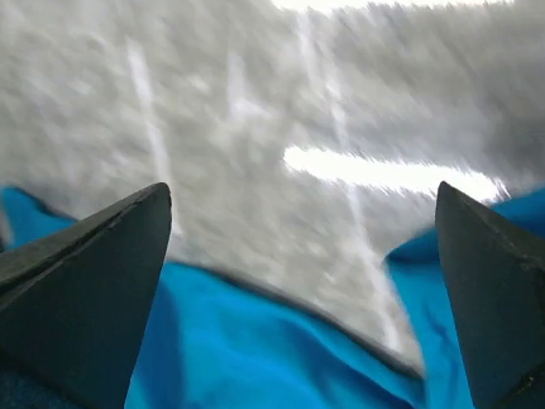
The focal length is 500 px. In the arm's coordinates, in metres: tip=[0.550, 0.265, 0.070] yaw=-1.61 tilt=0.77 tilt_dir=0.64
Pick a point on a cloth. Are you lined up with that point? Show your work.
Cloth: pixel (237, 364)
Where the gripper would land if lowered straight down: (373, 150)
Offset right in the picture ≈ -0.076 m
Offset up in the picture ≈ -0.135 m
Picture right, in the arm's axes = (cos(yaw), sin(yaw)) = (cos(-1.61), sin(-1.61)) = (-0.039, -0.999)
Picture up, in the arm's axes = (-sin(yaw), cos(yaw)) = (0.999, -0.039)
Move = offset right × picture right + offset up × picture up = -0.076 × (-0.039, -0.999) + (-0.135) × (0.999, -0.039) = (-0.132, 0.081) m
New position = tip + move = (0.550, 0.265) + (-0.132, 0.081) = (0.418, 0.346) m
Length of the move = √((-0.132)² + 0.081²) = 0.155 m
Lined up (within 0.02 m)? 0.155 ≥ 0.02, so no
